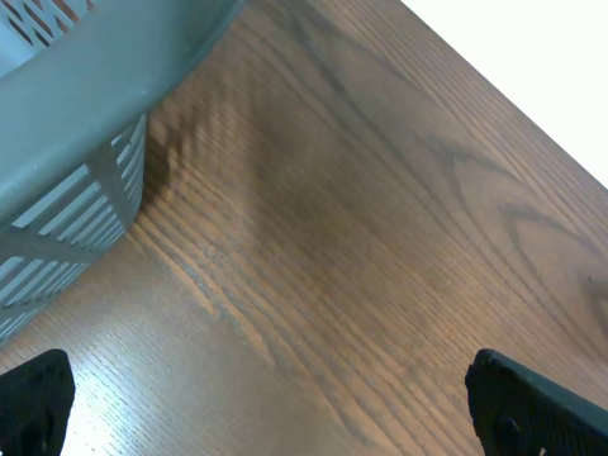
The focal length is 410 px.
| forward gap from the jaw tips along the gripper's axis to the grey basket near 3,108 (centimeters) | 1.3 |
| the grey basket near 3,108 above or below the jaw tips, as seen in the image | above |
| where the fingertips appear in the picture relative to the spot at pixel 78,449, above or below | above |
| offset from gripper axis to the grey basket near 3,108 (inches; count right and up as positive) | [-2.0, 2.3] |
